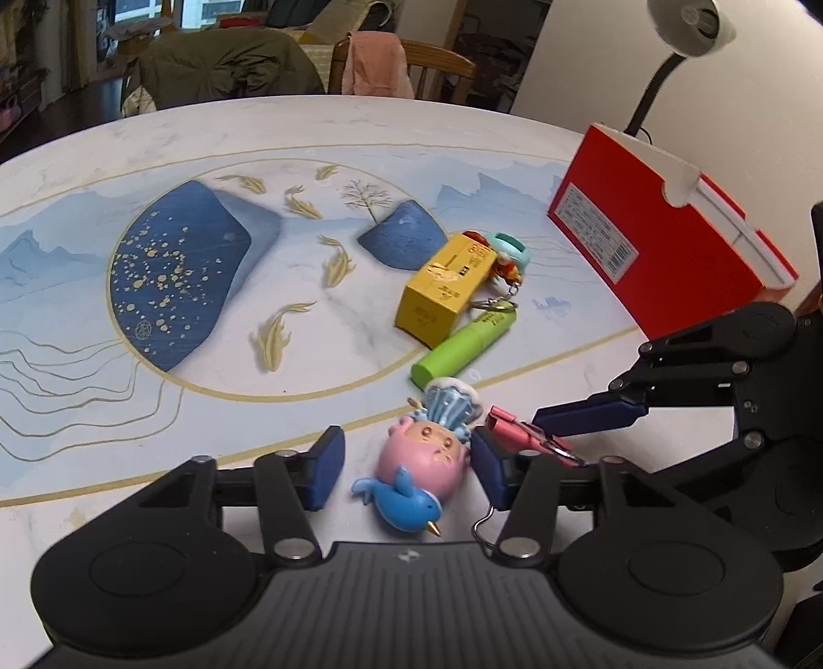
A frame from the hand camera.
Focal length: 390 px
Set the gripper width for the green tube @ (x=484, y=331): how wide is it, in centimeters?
1.8 cm

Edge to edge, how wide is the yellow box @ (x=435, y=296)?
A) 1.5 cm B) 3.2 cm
B

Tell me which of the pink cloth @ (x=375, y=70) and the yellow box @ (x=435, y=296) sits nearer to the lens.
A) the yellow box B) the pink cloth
A

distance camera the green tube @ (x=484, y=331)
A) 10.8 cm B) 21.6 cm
B

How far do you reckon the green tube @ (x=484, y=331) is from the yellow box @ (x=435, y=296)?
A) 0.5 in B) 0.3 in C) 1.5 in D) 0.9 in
C

